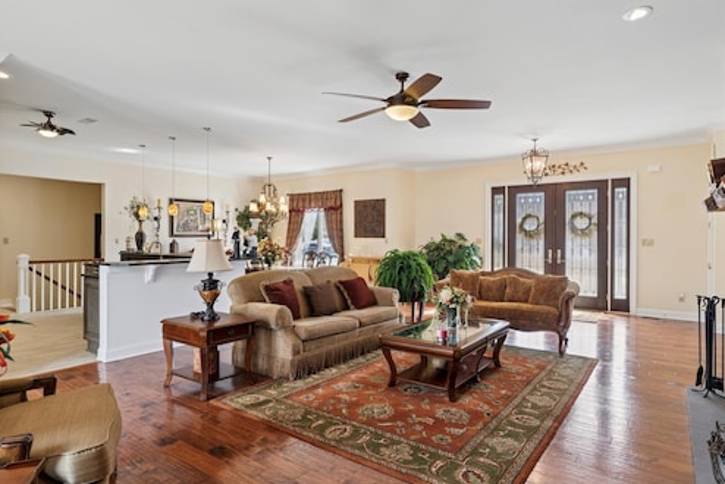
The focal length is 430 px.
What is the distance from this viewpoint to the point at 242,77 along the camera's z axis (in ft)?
13.2

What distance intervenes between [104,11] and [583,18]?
10.7 ft

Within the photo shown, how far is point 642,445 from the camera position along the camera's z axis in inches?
106

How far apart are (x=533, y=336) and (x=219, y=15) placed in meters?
5.02

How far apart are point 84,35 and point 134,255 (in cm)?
437

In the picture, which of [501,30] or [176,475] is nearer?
[176,475]

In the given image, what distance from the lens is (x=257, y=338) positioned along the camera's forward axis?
408cm

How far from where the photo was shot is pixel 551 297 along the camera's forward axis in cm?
523

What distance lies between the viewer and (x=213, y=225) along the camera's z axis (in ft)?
26.8

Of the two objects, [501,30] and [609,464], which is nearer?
[609,464]

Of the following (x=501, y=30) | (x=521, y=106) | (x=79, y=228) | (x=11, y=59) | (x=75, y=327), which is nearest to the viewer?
(x=501, y=30)

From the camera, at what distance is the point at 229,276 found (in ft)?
19.5

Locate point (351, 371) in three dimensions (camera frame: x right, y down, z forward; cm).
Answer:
(-10, 125, 414)

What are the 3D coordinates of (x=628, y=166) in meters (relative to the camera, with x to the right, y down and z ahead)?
(4.32, -1.23, 6.89)

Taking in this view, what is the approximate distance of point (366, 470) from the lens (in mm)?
2446

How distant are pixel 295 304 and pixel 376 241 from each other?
4.88m

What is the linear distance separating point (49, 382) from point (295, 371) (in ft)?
6.29

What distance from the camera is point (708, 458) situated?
2435 millimetres

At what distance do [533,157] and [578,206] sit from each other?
1.63m

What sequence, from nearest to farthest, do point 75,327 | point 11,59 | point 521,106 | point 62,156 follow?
point 11,59
point 521,106
point 75,327
point 62,156

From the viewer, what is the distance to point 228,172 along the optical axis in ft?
32.4

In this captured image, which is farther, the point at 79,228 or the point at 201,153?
the point at 79,228

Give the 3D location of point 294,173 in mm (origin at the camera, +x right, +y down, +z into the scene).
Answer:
(-1619, -1631, 10266)
